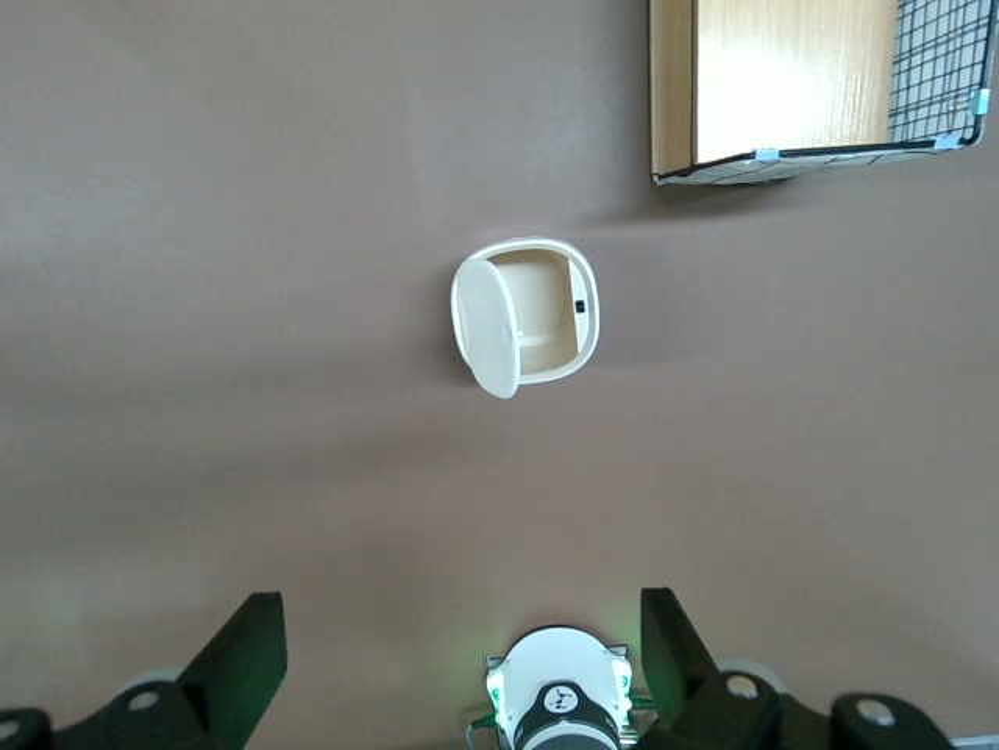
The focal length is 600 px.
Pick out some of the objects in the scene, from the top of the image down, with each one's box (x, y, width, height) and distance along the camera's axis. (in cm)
1. black wire basket: [652, 0, 347, 184], 42.3 cm
2. white plastic container: [451, 238, 148, 160], 62.6 cm

